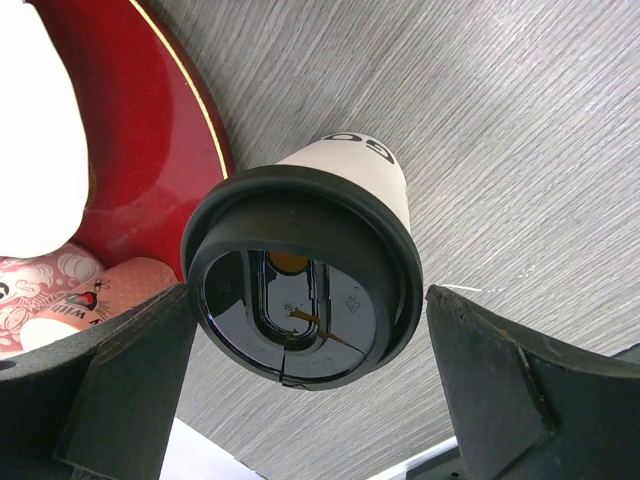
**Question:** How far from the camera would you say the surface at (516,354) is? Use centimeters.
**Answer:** About 8.3 cm.

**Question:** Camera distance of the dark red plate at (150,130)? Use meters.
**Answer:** Somewhere near 0.247 m.

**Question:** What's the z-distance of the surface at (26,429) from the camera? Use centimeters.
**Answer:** That's 6.1 cm.

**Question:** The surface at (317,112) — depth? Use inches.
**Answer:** Somewhere near 8.6 in.

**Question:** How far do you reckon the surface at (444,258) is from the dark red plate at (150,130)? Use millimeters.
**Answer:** Somewhere around 201 mm.

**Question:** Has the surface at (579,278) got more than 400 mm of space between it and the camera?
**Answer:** nope

